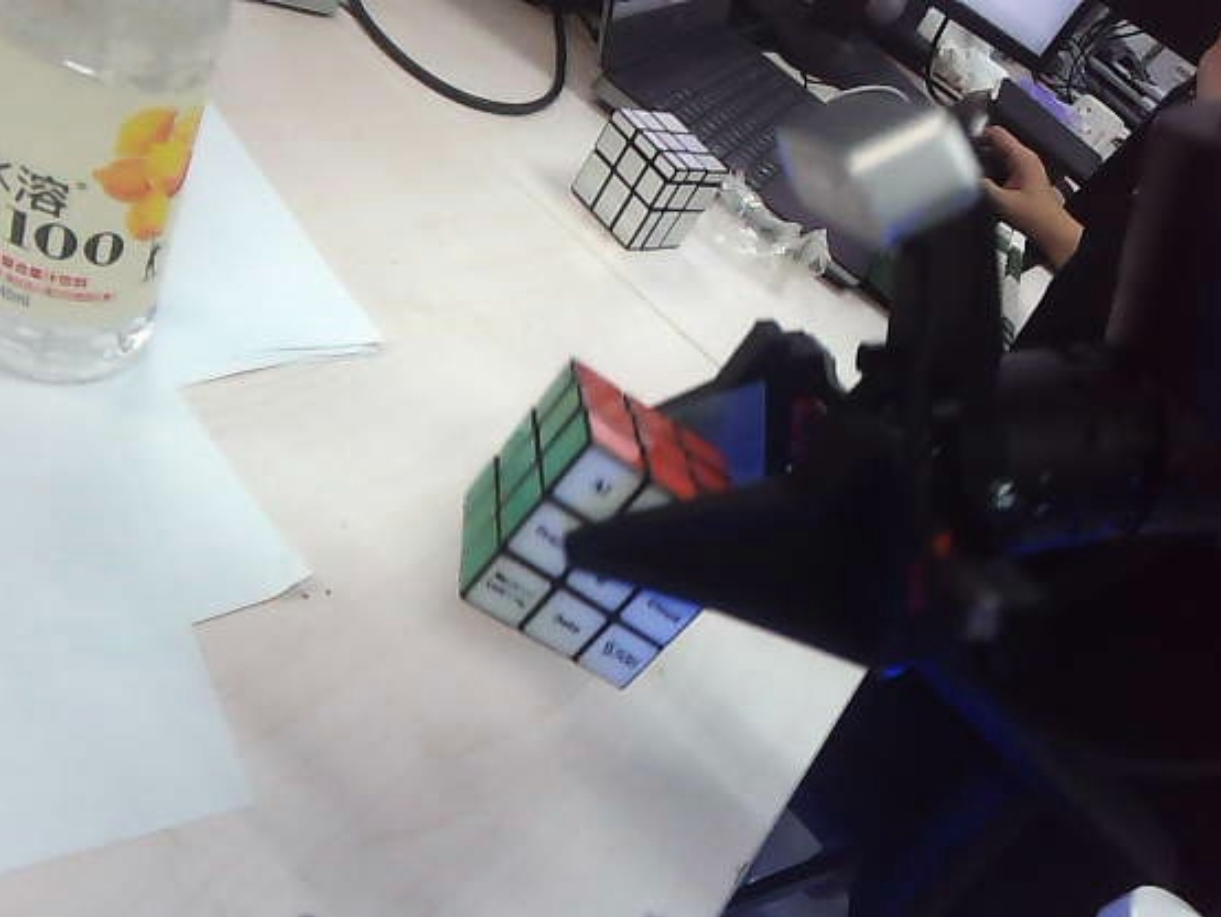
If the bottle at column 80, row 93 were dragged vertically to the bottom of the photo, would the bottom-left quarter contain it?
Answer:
yes
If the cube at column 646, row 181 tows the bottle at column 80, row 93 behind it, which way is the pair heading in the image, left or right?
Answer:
right
